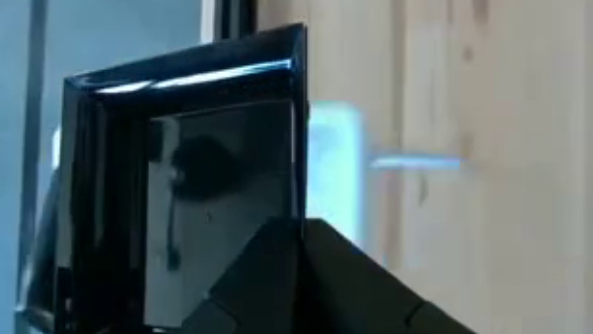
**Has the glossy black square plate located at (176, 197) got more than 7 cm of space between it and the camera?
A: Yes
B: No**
A

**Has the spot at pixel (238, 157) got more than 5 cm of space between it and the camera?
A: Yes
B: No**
A

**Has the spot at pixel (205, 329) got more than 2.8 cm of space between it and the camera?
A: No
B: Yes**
B

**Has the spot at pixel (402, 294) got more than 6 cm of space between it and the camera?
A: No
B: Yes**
B

